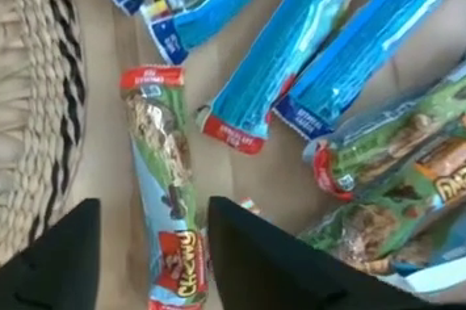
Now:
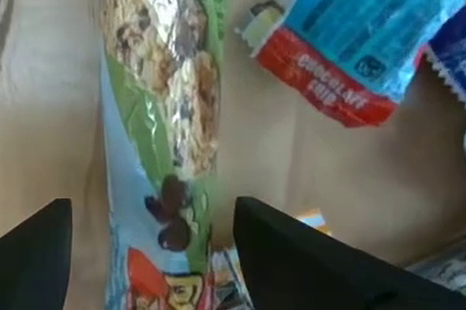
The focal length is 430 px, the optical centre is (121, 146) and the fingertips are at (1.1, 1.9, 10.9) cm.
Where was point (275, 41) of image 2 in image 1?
[208, 121]
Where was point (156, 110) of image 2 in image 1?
[159, 157]
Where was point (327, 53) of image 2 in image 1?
[230, 123]
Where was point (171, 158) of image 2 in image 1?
[169, 177]
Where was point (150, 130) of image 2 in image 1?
[158, 165]
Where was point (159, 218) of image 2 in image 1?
[168, 205]
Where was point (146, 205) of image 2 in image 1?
[161, 200]
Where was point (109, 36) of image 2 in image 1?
[135, 129]
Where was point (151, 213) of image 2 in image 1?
[164, 204]
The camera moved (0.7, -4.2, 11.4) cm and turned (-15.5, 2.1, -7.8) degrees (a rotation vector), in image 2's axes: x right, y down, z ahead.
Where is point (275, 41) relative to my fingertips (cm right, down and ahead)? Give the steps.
In image 1: (208, 121)
Lens distortion: small
Corrected for the turn = (208, 121) rotated by (15.5, -2.1, 7.8) degrees = (206, 12)
Disparity in x = 206 − 275 = -69 px
Pixels from centre = 206 − 121 = 85 px
Depth = (focal length × move right − pixels from centre × move ahead) ÷ disparity = (430 × 0.7 − 85 × 11.4) ÷ (-69) = (301 − 969) ÷ (-69) = -668 ÷ (-69) = 9.7 cm
Right of the camera = (x − centre x) × depth ÷ focal length = (275 − 121) × 9.7 ÷ 430 = 3.5 cm
Down from the camera = (y − centre y) × depth ÷ focal length = (41 − 146) × 9.7 ÷ 430 = -2.4 cm
Offset = (right, down, depth) − fingertips = (3.5, -2.4, 9.7) − (1.1, 1.9, 10.9) = (2.4, -4.3, -1.2) cm
Would the fingertips close on that exact spot? no
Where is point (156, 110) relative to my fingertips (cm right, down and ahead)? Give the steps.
In image 1: (159, 157)
Lens distortion: small
Corrected for the turn = (159, 157) rotated by (15.5, -2.1, 7.8) degrees = (150, 43)
Disparity in y = 43 − 110 = -67 px
Pixels from centre = 43 − 146 = -103 px
Depth = (focal length × move down − pixels from centre × move ahead) ÷ disparity = (430 × (-4.2) − (-103) × 11.4) ÷ (-67) = (-1806 − (-1174.2)) ÷ (-67) = -631.8 ÷ (-67) = 9.4 cm
Right of the camera = (x − centre x) × depth ÷ focal length = (156 − 121) × 9.4 ÷ 430 = 0.8 cm
Down from the camera = (y − centre y) × depth ÷ focal length = (110 − 146) × 9.4 ÷ 430 = -0.8 cm
Offset = (right, down, depth) − fingertips = (0.8, -0.8, 9.4) − (1.1, 1.9, 10.9) = (-0.3, -2.7, -1.5) cm
Would the fingertips close on that exact spot? no
